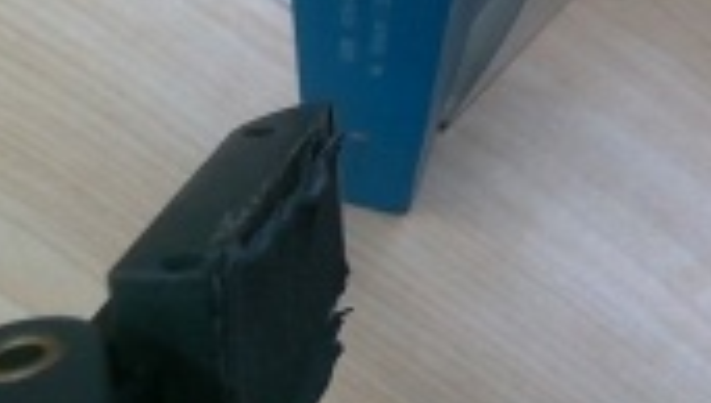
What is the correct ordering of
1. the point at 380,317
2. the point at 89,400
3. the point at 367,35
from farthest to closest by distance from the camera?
the point at 380,317, the point at 367,35, the point at 89,400

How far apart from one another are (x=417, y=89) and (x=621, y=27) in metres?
0.122

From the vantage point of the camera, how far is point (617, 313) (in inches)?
9.54

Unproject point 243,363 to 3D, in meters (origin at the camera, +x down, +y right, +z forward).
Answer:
(0.012, -0.008, 0.075)

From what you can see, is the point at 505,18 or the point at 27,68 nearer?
the point at 505,18

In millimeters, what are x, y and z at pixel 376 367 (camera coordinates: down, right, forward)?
(42, 7, 240)

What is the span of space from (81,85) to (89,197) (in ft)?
0.110

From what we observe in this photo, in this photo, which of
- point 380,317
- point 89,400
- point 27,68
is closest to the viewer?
point 89,400

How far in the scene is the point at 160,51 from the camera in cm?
27.0

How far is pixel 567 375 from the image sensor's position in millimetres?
238

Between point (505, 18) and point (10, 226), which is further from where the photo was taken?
point (10, 226)

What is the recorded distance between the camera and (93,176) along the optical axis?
258 mm

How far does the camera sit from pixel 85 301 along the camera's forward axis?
247 mm

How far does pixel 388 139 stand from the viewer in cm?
20.3

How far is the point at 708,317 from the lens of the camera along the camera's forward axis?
0.791 feet

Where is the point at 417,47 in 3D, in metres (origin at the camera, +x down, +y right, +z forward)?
(-0.028, 0.011, 0.162)

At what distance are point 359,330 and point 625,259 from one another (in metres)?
0.075

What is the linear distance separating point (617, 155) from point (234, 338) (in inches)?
8.00

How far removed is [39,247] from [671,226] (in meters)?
0.168

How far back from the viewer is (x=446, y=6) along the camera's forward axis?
0.146 m

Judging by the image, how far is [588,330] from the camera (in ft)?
0.792

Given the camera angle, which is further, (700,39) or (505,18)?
(700,39)

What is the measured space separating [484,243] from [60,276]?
0.354 feet
